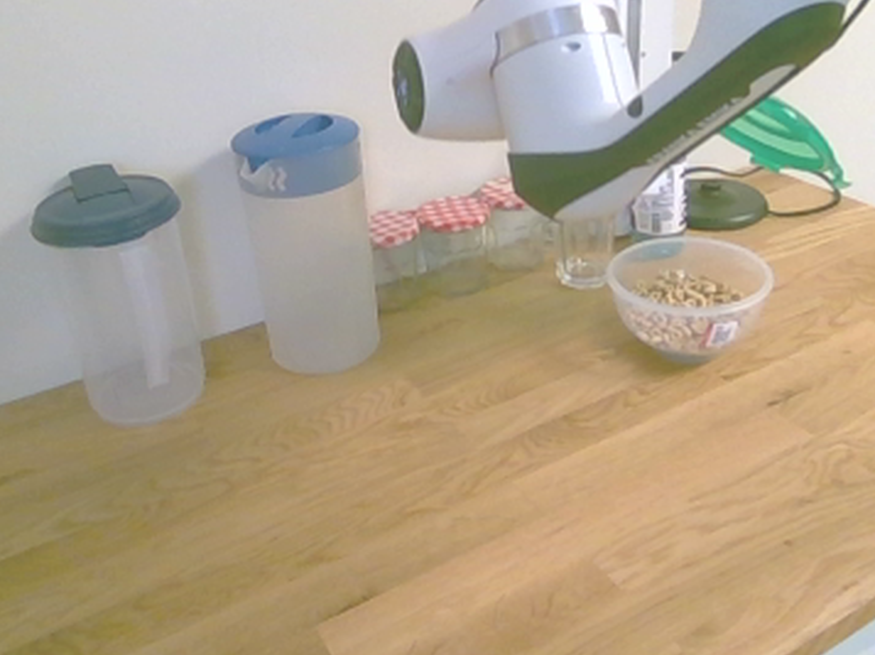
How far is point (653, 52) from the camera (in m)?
0.818
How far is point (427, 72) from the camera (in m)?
0.689
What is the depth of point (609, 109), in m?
0.630
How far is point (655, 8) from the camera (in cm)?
81.1
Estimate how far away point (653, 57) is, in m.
0.819
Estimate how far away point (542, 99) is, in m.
0.637
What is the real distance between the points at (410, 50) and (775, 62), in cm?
28.2
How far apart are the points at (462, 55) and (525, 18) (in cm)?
5.6
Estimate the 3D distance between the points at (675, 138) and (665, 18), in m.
0.274
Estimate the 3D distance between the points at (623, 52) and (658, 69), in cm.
18.1
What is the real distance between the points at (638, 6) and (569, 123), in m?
0.225
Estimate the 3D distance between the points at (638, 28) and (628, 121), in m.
0.244
